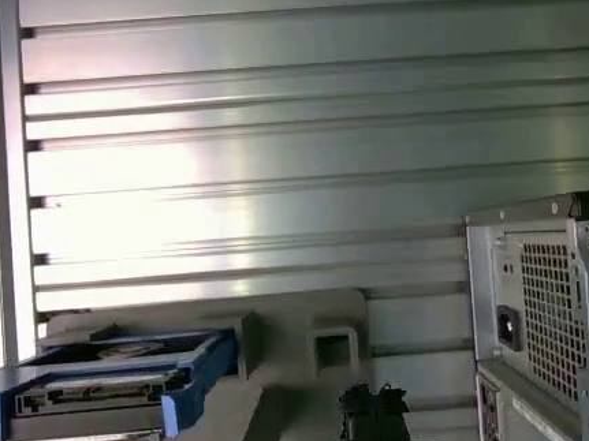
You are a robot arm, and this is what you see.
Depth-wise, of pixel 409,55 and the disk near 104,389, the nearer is the disk near 104,389.
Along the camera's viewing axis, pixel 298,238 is 37.5 cm out.
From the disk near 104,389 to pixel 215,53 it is 24.4 cm.
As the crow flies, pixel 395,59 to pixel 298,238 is 14.2 cm.
